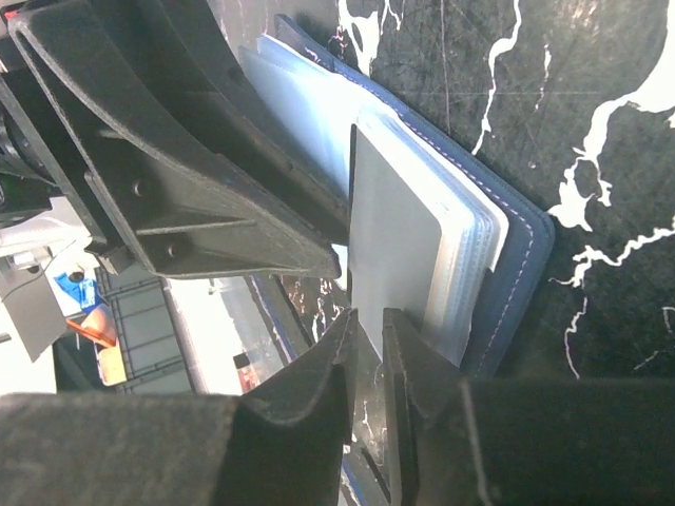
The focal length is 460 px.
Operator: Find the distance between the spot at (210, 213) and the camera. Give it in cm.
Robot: 17.6 centimeters
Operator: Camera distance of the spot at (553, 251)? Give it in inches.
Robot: 3.8 inches
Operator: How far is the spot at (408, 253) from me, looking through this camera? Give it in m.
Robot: 0.131 meters
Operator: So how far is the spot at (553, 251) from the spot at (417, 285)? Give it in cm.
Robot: 4.3 centimeters
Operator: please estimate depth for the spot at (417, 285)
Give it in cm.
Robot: 13.0 centimeters
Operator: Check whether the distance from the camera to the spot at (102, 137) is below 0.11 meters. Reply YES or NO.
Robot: NO
